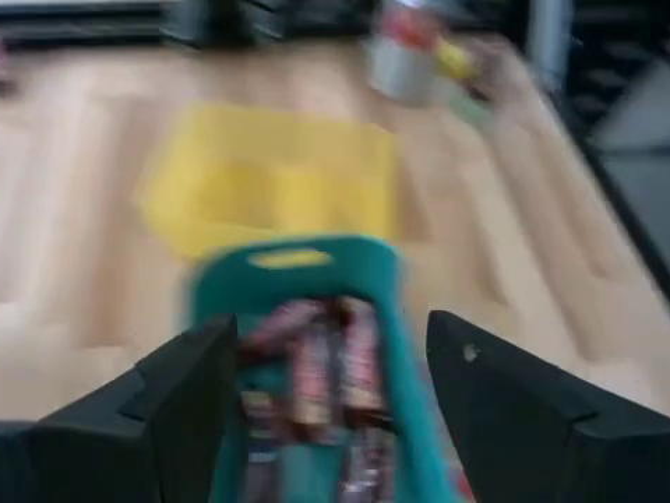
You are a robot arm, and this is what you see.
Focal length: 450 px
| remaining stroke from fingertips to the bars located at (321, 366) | 16.8 cm. |
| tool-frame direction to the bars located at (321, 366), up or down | Down. |
